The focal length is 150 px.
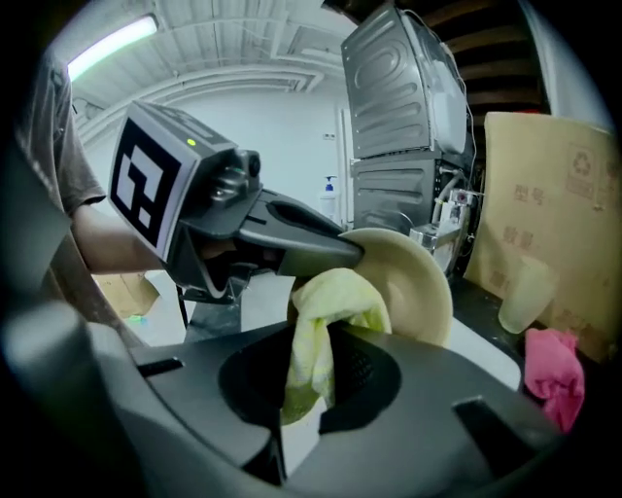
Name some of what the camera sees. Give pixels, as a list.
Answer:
- pink cloth (556, 374)
- beige bowl (420, 283)
- yellow-green cloth (326, 309)

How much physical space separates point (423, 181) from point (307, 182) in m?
1.880

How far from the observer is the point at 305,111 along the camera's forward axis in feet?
5.675

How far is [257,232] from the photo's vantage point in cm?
8.0

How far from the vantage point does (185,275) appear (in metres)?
0.072

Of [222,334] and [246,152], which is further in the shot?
[222,334]

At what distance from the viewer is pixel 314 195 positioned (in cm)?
223.3

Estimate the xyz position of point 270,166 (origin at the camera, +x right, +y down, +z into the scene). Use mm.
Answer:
(-571, -1101, 1865)

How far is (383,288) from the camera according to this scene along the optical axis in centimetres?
12.1

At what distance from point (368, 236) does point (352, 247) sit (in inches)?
0.65

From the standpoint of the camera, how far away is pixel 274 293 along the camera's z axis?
0.267 meters

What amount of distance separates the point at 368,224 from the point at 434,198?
403mm

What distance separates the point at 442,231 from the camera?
161 mm

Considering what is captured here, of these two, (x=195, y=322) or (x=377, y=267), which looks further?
(x=195, y=322)

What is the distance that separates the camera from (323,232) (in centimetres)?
11.4

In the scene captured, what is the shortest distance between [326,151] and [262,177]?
3.486ft

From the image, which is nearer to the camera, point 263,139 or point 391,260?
point 391,260

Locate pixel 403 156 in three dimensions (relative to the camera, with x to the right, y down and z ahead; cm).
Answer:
(38.7, -37.5, 49.8)
